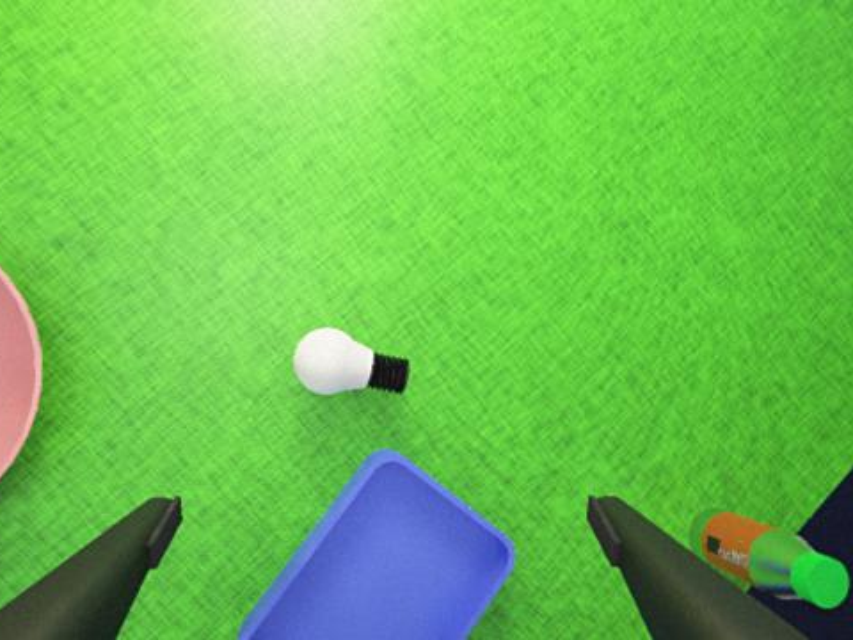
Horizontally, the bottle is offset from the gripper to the right.
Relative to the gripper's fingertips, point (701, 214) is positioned 0.253 m to the right, 0.027 m up and 0.371 m forward.
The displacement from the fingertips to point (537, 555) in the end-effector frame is 0.110 m to the right, 0.210 m down and 0.260 m forward.
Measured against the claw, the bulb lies left.
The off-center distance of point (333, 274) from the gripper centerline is 0.038 m to the left.
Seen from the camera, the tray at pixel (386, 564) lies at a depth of 0.440 m.
